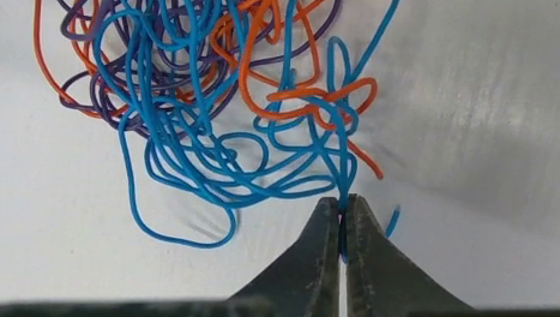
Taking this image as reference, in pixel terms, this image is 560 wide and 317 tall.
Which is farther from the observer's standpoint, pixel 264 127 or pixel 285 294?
pixel 264 127

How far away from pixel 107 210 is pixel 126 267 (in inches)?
0.99

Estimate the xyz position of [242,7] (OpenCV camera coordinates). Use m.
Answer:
(-0.012, -0.049, 0.170)

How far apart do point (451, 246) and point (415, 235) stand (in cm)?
1.2

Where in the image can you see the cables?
(200, 46)

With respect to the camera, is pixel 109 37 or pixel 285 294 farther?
pixel 109 37

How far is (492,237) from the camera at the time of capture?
151mm

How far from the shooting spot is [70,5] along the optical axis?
23.0 centimetres

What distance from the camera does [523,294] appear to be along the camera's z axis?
14.8 centimetres

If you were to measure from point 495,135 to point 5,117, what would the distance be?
0.22 m

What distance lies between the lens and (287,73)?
17.2cm

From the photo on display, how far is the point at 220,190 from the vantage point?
0.19m

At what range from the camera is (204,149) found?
0.19 meters

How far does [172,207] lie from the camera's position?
21.3 cm

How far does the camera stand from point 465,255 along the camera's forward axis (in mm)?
155

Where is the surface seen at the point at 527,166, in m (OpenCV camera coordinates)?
(0.073, 0.002, 0.144)

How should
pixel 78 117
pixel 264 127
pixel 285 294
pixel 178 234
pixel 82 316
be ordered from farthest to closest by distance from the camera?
pixel 78 117 > pixel 178 234 > pixel 264 127 > pixel 285 294 > pixel 82 316

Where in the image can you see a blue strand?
[343,167]

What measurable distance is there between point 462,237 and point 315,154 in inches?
2.15
